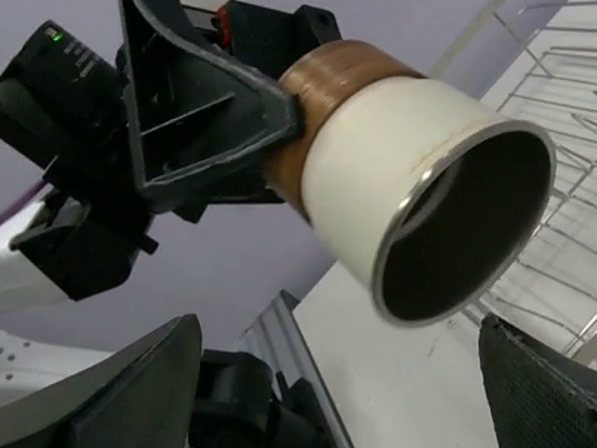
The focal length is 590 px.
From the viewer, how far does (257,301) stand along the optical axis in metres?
0.839

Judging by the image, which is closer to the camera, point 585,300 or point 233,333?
point 585,300

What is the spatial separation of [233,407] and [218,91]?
0.347 m

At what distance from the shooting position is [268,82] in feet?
0.657

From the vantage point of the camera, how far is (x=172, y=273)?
795mm

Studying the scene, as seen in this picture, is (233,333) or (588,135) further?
(233,333)

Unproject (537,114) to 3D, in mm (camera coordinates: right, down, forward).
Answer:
(265, -121, 633)

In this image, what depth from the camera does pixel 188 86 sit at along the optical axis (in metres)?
0.236

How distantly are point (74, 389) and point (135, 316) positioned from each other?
2.421ft

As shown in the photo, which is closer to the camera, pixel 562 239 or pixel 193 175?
pixel 193 175

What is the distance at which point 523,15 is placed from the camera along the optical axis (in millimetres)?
771

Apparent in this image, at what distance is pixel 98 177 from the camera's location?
0.352m

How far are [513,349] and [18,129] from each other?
294 mm

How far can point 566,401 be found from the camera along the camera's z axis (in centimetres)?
8.8

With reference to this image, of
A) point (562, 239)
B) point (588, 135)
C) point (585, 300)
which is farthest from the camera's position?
point (588, 135)

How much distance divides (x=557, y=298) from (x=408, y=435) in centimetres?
17.4

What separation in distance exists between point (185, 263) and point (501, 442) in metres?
0.697

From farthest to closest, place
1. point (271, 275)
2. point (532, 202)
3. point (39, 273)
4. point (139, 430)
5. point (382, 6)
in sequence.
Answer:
1. point (271, 275)
2. point (382, 6)
3. point (39, 273)
4. point (532, 202)
5. point (139, 430)

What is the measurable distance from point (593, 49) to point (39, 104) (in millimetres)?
565

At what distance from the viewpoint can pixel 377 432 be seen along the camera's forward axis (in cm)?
53.0

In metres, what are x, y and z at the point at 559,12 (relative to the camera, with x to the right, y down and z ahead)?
(0.331, -0.269, 0.725)

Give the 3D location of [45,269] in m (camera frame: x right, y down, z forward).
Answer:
(-0.164, 0.030, 0.388)

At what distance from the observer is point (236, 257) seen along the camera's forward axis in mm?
807
